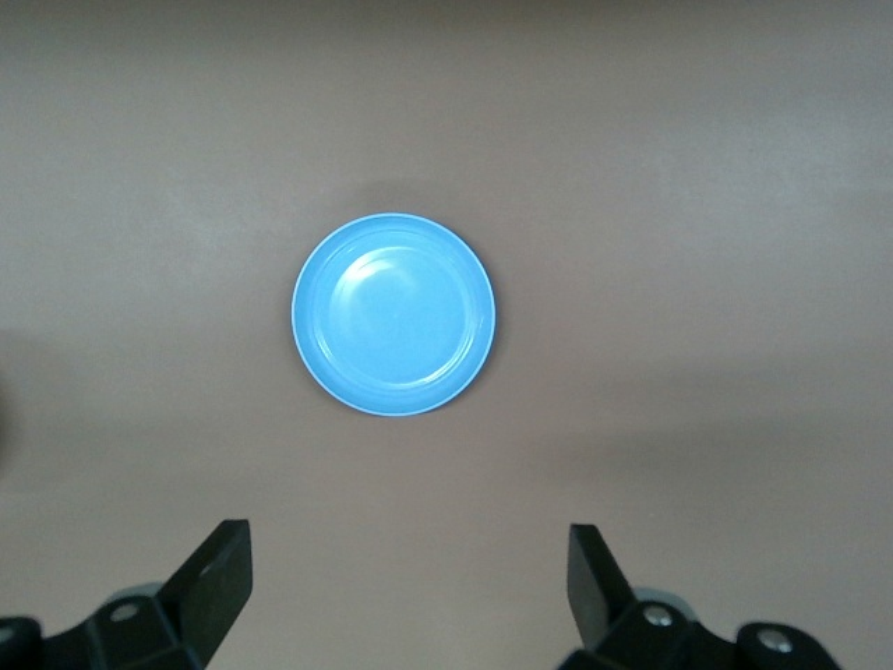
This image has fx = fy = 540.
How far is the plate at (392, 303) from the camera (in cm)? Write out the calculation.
Physical span ≈ 20.1 cm
Opposite edges: (292, 314), (494, 314)
Apparent span = 494 - 292 = 202 px
Depth = focal length × physical span / apparent span = 540 × 20.1 / 202 = 53.7 cm
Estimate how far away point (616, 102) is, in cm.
52.9
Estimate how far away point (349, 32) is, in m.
0.53
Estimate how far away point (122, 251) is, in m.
0.55
